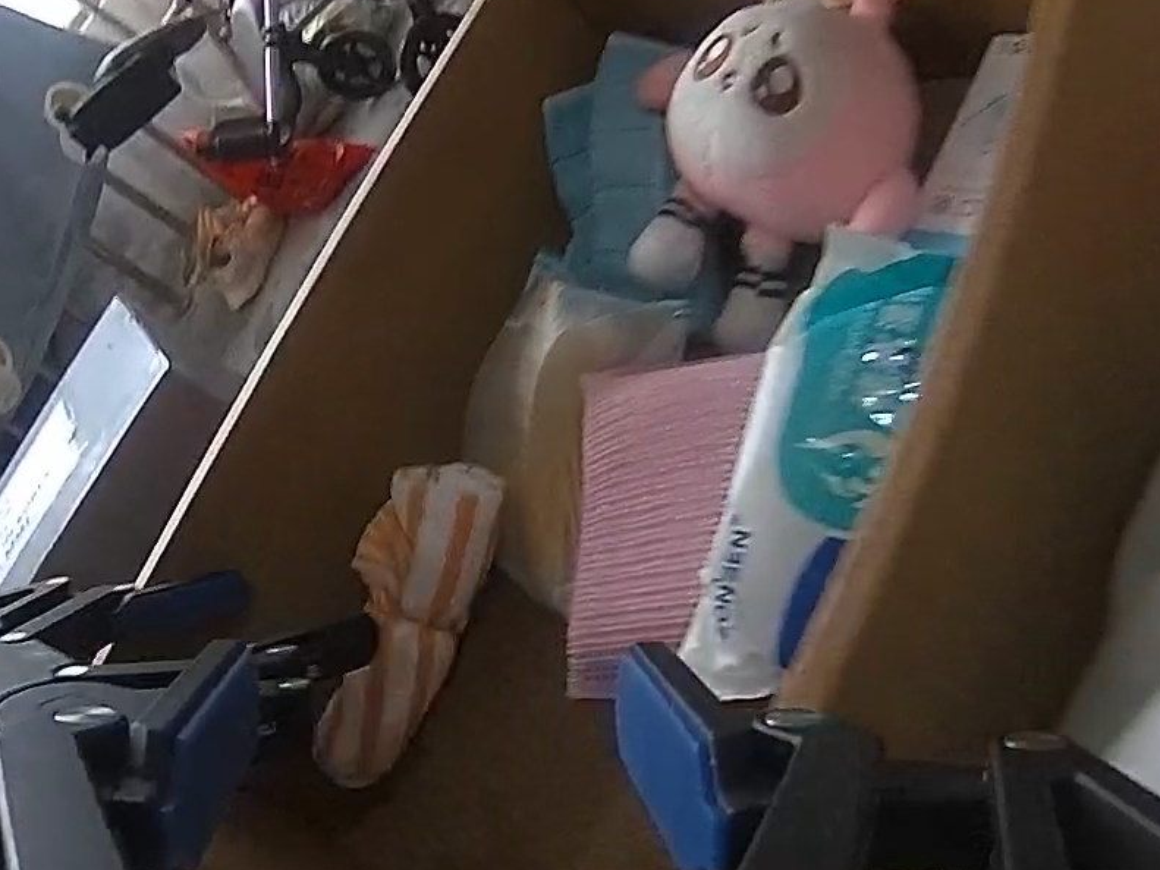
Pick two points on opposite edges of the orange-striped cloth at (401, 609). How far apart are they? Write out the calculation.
True size ≈ 12.3 cm
Edges: (335, 781), (459, 464)
Size in the image = √((459 − 335)² + (781 − 464)²) = 340 px
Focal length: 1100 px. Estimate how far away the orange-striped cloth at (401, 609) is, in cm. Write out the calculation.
Depth = focal length × true size ÷ size in the image = 1100 × 12.3 ÷ 340 = 39.8 cm
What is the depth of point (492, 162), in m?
0.45
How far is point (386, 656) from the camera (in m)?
0.39
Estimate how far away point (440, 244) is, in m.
0.45
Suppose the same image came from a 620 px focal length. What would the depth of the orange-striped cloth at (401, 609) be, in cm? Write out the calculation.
Depth = focal length × true size ÷ size in the image = 620 × 12.3 ÷ 340 = 22.4 cm
